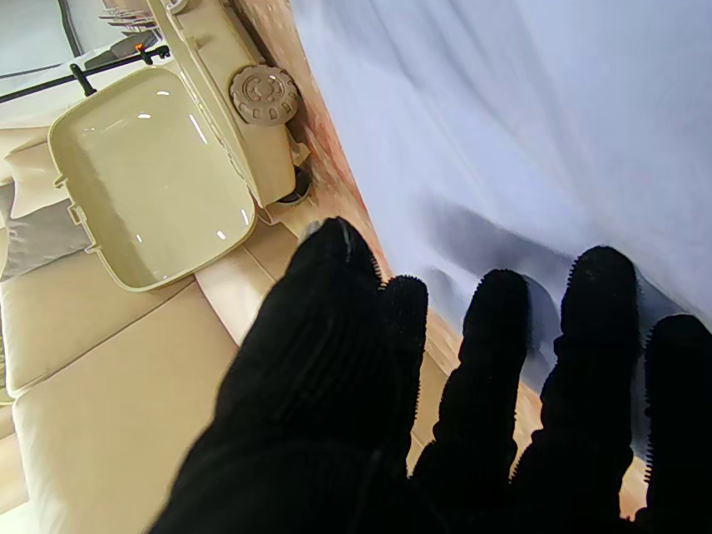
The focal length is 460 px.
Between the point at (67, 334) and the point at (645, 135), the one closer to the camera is the point at (645, 135).
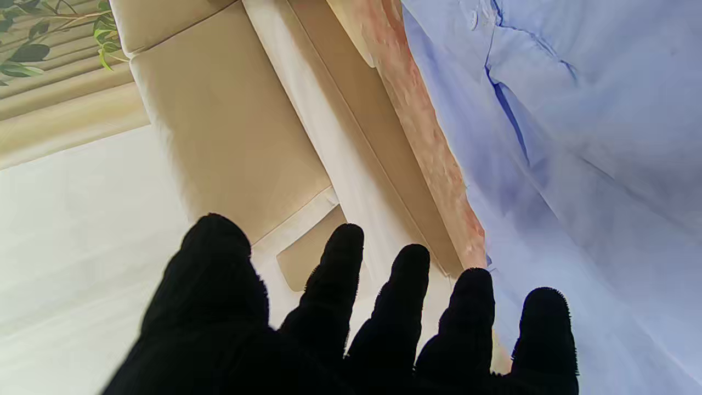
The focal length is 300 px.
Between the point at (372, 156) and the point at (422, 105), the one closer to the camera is the point at (422, 105).
